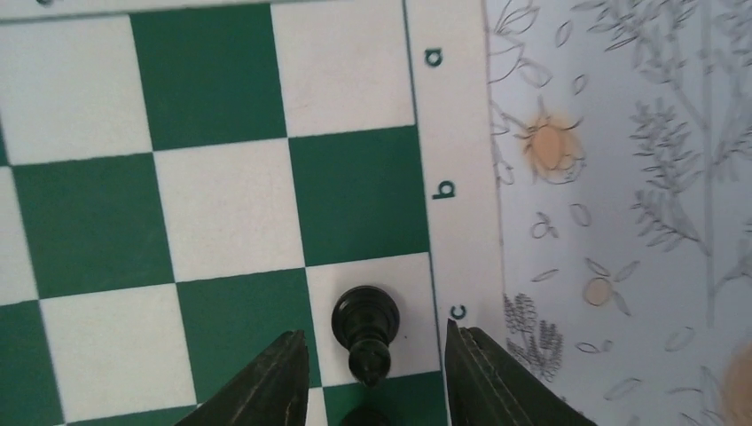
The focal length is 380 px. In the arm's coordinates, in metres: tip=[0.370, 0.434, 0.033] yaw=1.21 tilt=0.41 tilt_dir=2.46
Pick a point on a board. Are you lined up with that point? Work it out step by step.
Board: pixel (222, 204)
Spot straight below the gripper: (385, 351)
Offset right in the picture ≈ -0.044 m
Offset up in the picture ≈ 0.038 m
Picture right, in the arm's axes = (cos(yaw), sin(yaw)) = (cos(1.21), sin(1.21)) = (0.353, 0.936)
Picture up, in the arm's axes = (-sin(yaw), cos(yaw)) = (-0.936, 0.353)
Move = offset right × picture right + offset up × picture up = -0.044 × (0.353, 0.936) + 0.038 × (-0.936, 0.353) = (-0.051, -0.028) m
New position = tip + move = (0.370, 0.434) + (-0.051, -0.028) = (0.319, 0.406) m
Distance to move = √((-0.051)² + (-0.028)²) = 0.058 m
Lined up (within 0.02 m)? 0.058 ≥ 0.02, so no
